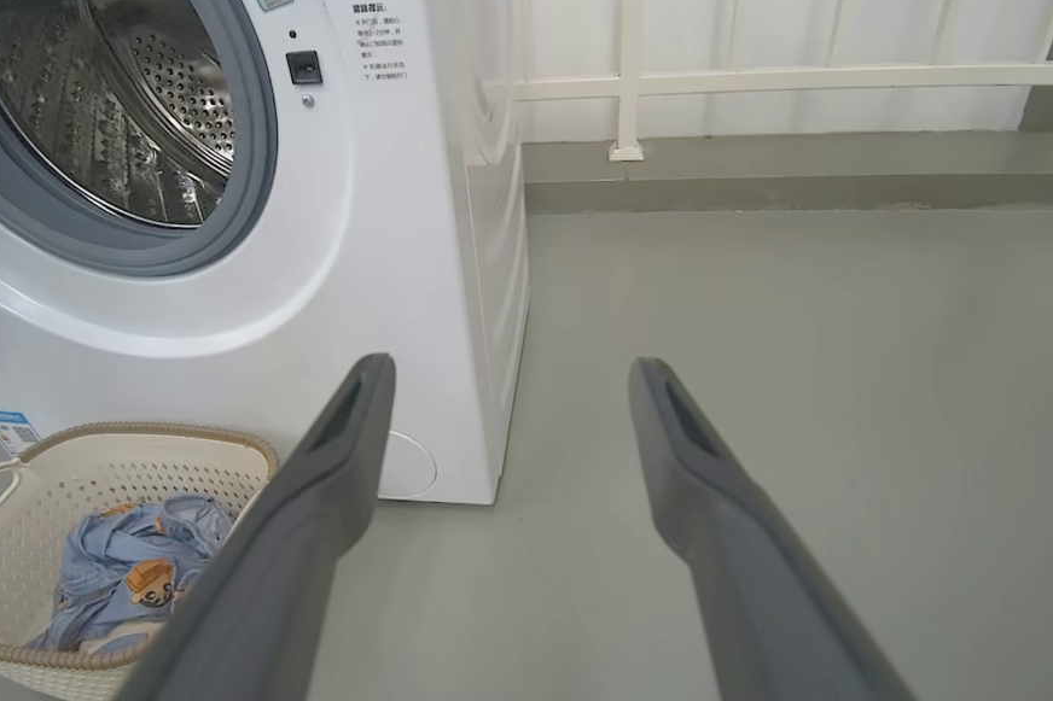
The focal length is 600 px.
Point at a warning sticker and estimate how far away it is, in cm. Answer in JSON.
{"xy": [378, 24], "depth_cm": 35.8}
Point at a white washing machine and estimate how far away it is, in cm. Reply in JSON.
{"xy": [93, 190], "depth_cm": 55.8}
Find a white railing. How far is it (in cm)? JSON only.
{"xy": [953, 75], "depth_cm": 104.0}
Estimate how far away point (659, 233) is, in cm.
109.4
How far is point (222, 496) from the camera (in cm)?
60.0
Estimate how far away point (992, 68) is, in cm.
102.4
